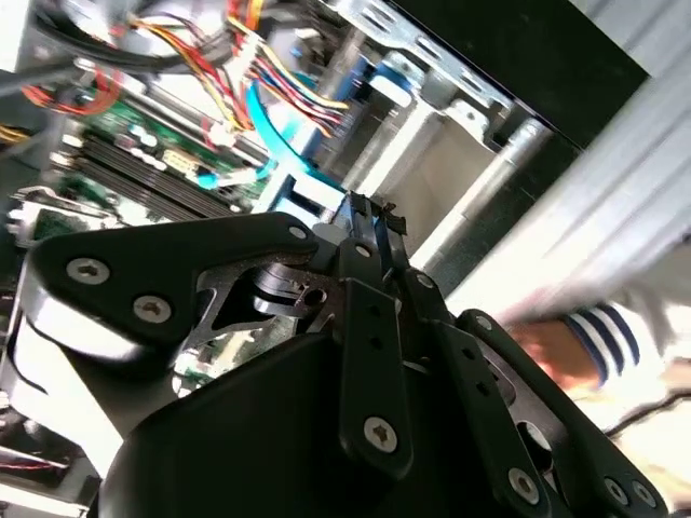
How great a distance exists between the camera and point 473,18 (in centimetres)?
15.5

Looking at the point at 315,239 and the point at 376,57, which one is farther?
the point at 376,57

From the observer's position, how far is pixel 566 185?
37.9 centimetres

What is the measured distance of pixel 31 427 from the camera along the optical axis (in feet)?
1.07

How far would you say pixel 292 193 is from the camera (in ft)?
0.69

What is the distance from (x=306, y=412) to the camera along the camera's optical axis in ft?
0.23

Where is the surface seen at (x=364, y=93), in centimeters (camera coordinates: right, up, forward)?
(0.9, 7.2, 18.7)

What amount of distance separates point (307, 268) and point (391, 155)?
109mm

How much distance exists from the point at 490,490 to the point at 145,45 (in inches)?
12.53

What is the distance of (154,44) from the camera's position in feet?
0.91

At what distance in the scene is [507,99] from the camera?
0.577 ft

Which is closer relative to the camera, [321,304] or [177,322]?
[177,322]

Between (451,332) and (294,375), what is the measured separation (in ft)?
0.13

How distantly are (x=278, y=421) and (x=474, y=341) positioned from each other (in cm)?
5.3

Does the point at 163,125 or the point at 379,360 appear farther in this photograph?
the point at 163,125

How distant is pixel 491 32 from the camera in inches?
6.21

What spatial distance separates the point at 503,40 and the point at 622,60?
1.90 inches

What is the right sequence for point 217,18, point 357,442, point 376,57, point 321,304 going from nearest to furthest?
point 357,442 → point 321,304 → point 376,57 → point 217,18

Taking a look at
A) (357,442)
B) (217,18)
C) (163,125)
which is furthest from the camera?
(163,125)

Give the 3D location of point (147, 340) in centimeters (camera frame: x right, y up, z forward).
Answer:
(-3.0, -1.3, 6.5)

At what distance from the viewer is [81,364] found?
67 millimetres

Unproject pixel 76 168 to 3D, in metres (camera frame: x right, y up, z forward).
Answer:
(-0.211, 0.069, 0.334)

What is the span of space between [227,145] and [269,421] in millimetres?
304
